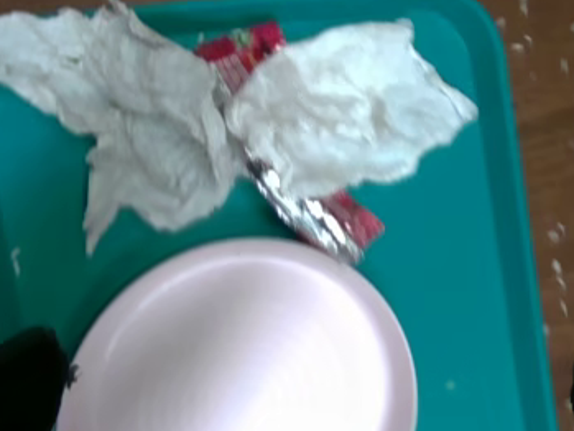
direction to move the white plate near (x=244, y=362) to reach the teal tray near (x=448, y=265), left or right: right
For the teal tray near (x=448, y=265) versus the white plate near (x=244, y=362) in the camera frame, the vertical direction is up.
